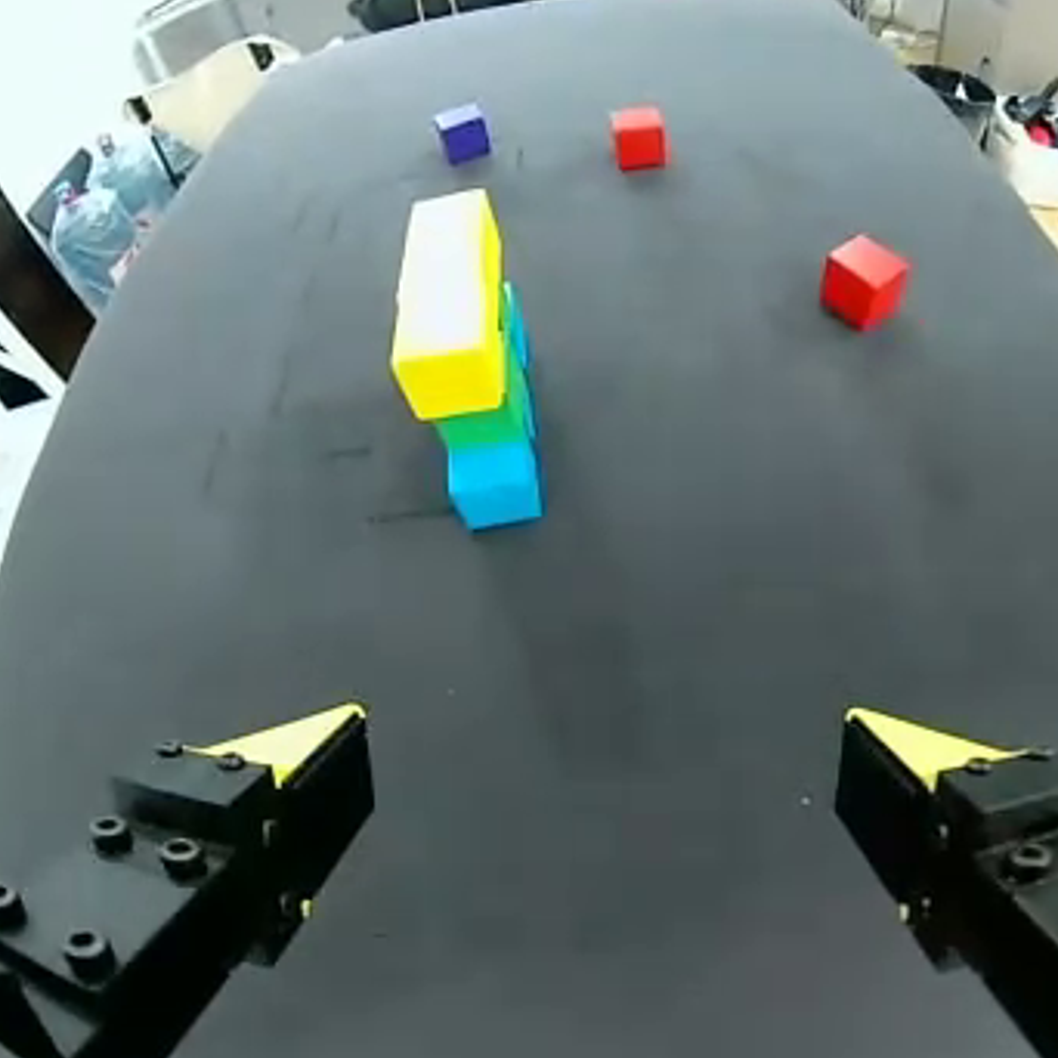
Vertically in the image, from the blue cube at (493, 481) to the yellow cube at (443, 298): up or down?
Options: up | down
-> up
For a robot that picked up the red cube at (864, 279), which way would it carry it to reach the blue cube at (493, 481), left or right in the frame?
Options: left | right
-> left
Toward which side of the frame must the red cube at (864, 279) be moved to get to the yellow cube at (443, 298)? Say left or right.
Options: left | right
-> left
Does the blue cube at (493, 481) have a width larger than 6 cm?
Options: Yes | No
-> No
